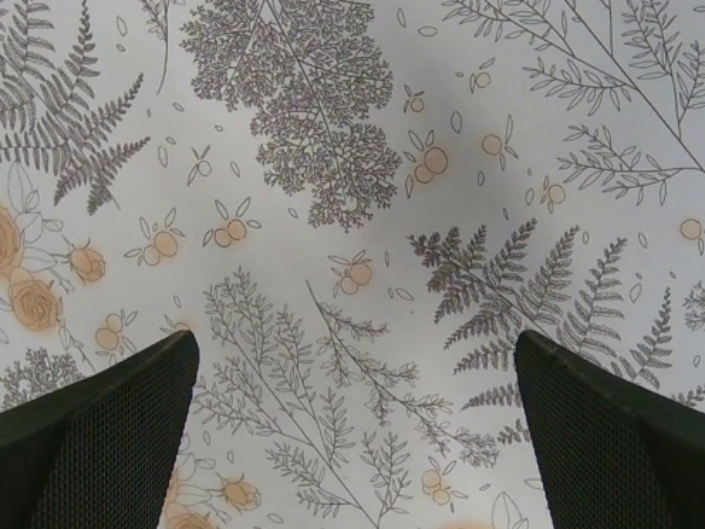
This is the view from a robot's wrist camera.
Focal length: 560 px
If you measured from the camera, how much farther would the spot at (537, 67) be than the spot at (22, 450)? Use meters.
0.151 m

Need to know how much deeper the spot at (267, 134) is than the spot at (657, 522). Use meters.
0.172 m

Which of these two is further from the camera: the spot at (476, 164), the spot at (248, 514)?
the spot at (248, 514)

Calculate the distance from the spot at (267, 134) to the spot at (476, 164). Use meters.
0.092 m

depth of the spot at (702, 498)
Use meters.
0.067 m

